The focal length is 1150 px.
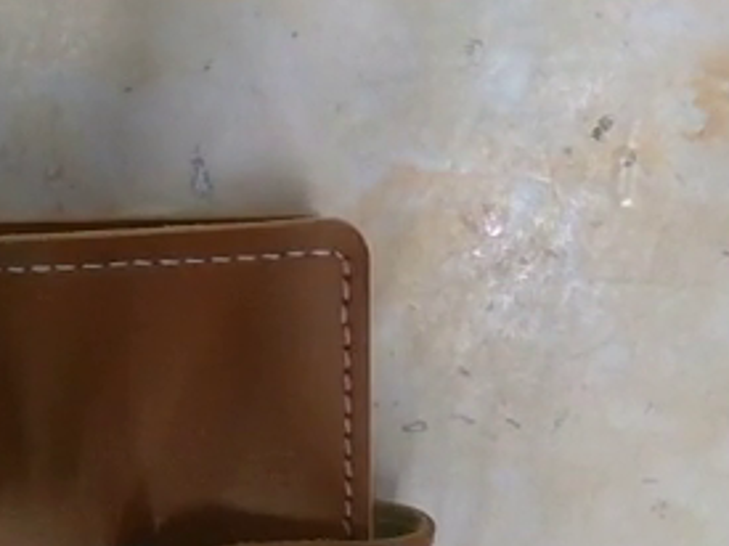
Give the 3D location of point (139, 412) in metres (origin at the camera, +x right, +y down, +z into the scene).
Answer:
(-0.028, 0.017, 0.138)

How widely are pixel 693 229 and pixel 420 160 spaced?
0.132 feet

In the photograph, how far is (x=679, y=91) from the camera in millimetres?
161

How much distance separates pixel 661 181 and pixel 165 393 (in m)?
0.074

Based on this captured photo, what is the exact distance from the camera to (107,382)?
0.450 ft

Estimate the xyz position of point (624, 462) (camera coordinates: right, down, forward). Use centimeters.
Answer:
(3.9, 2.9, 17.3)

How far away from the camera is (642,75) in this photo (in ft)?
0.522

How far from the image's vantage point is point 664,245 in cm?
16.6

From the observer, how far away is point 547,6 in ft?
0.509

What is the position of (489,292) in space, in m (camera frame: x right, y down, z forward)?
(0.017, 0.003, 0.163)

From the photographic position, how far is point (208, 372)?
0.138 m

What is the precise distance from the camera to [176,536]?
0.469ft

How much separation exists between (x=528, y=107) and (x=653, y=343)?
0.129ft

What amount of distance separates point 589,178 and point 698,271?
2.2cm

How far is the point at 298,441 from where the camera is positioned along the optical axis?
0.142m

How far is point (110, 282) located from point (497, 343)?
5.8 cm

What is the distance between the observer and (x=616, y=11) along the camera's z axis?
0.514 ft

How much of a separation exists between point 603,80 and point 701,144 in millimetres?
17
